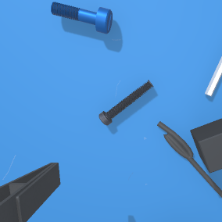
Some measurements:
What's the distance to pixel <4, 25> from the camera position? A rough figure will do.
21 centimeters or so.
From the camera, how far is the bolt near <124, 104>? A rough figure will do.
It's about 19 centimeters away.
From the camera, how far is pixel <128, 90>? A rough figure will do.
Estimated at 20 centimeters.
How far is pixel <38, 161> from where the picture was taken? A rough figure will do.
It's roughly 22 centimeters from the lens.
